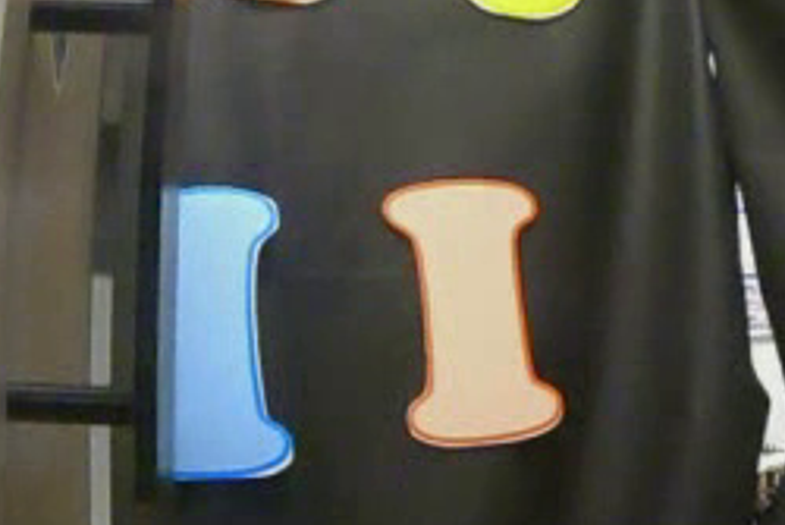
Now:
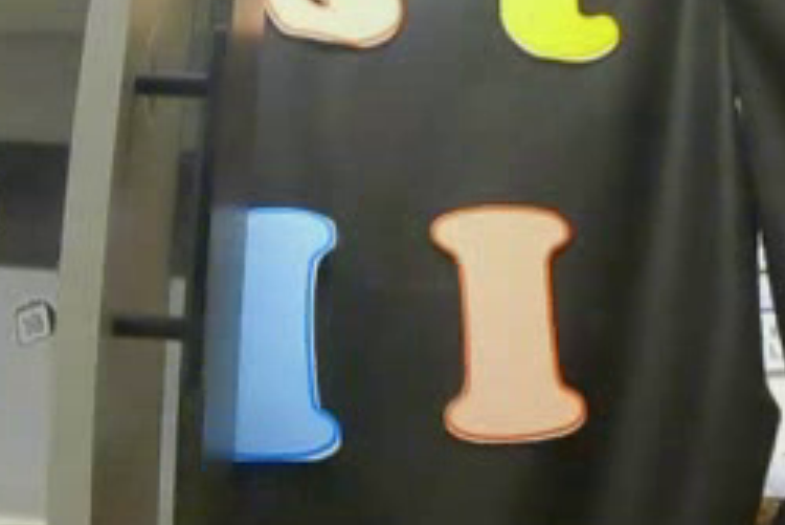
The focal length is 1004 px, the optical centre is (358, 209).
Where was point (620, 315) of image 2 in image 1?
[594, 300]
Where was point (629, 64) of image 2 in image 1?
[593, 22]
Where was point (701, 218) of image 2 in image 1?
[677, 191]
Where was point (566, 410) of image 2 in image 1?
[541, 406]
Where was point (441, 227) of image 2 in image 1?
[394, 205]
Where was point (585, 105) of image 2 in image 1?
[547, 67]
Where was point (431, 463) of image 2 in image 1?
[394, 473]
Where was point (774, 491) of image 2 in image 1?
[764, 487]
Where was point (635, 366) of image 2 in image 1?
[612, 355]
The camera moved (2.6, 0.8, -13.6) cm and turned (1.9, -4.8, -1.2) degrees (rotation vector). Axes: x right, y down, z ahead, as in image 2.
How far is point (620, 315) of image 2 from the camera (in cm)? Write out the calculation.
In image 1: (594, 300)
Lens distortion: too large to triangulate
Estimated depth: about 116.5 cm
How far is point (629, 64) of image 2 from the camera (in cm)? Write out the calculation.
In image 1: (593, 22)
Lens distortion: too large to triangulate
Estimated depth: about 128.8 cm
